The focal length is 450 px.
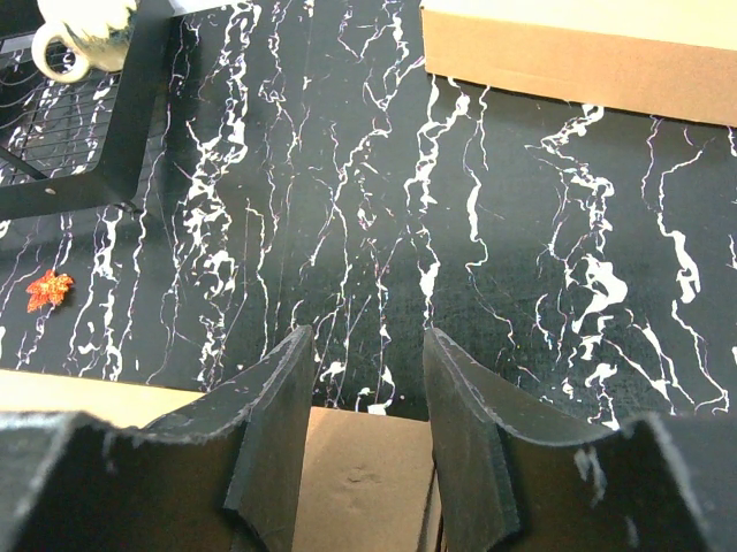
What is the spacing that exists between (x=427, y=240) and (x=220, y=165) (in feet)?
0.734

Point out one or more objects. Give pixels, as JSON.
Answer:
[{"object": "box", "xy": [369, 484]}]

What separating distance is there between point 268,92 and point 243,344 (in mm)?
256

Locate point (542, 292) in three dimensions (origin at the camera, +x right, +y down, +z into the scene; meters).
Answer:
(0.123, 0.008, 0.327)

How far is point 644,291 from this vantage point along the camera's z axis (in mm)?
310

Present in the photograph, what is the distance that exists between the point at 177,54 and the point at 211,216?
224mm

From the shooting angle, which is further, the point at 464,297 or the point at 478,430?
the point at 464,297

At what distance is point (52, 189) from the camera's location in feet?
1.322

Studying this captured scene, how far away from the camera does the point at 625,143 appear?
34.6cm

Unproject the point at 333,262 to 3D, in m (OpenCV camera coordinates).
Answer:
(-0.033, -0.015, 0.376)

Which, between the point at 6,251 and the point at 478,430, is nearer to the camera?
the point at 478,430

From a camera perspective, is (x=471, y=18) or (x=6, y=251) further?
(x=6, y=251)

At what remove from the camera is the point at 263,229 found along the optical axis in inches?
15.91

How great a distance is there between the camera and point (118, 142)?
0.410 m

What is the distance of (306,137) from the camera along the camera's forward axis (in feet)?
1.391

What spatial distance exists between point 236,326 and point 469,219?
0.212m

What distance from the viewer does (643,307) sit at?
0.307 metres

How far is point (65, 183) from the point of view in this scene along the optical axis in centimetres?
39.6
